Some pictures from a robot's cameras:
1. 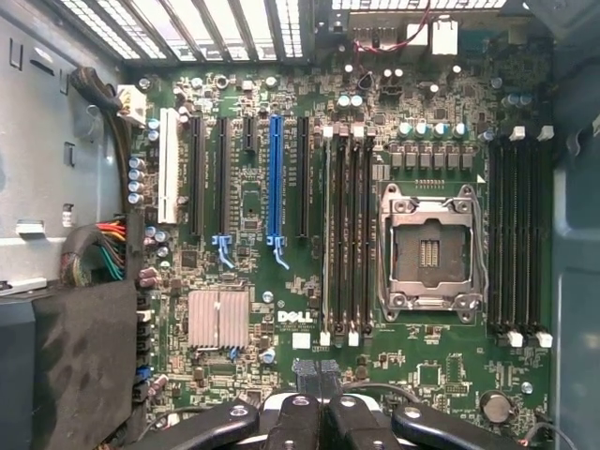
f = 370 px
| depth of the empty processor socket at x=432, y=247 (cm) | 27.7 |
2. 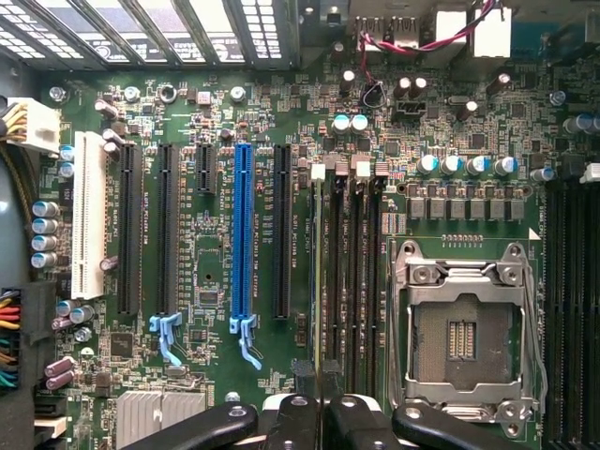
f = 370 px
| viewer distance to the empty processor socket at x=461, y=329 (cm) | 19.3 |
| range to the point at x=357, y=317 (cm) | 19.5 |
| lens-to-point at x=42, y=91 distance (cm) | 20.3 |
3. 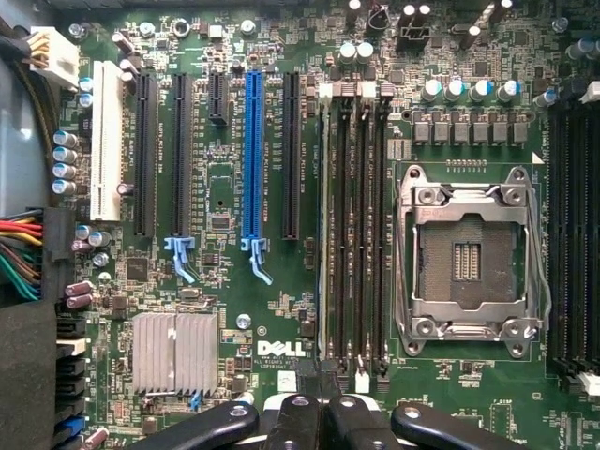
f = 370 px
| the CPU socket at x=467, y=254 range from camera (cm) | 19.8 |
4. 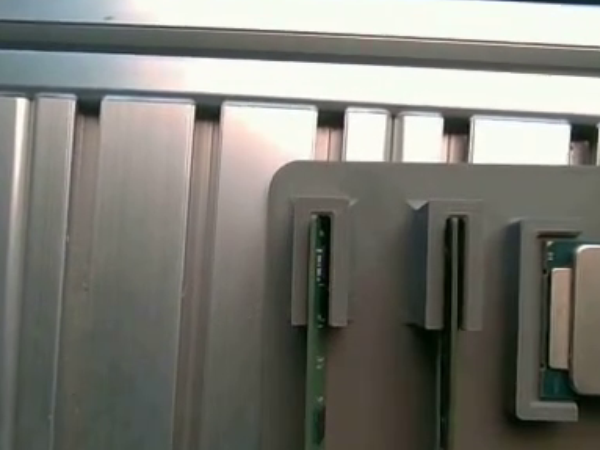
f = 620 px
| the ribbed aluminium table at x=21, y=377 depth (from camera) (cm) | 19.6 |
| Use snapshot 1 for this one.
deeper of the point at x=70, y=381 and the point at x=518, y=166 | point at x=518, y=166 |
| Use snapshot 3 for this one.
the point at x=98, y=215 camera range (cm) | 19.5 |
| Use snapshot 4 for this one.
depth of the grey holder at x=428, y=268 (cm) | 16.9 |
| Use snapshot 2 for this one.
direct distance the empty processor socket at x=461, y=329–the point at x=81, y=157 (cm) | 21.7 |
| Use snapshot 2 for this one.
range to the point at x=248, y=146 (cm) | 19.2 |
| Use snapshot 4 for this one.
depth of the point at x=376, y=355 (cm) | 18.7 |
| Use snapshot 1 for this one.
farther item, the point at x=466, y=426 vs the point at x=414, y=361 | point at x=414, y=361 |
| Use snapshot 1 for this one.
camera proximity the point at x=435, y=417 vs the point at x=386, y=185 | point at x=435, y=417 |
